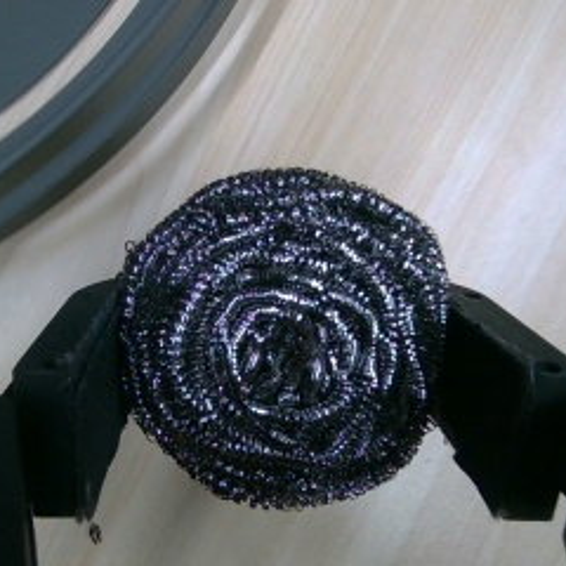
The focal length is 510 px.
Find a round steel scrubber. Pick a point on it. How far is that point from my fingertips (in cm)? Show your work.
Where the fingertips would meet: pixel (272, 317), depth ≈ 11.4 cm
Round steel scrubber: pixel (281, 317), depth ≈ 8.2 cm
Forward = object depth - fingertip depth = 8.2 - 11.4 = -3.2 cm
Right of the fingertips ≈ -0.1 cm
Down from the fingertips ≈ -0.2 cm
Distance = √(forward² + right² + down²) = √((-3.2)² + (-0.1)² + (-0.2)²) = 3.2 cm
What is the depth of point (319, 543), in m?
0.160
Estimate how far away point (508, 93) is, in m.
0.166
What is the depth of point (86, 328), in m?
0.078
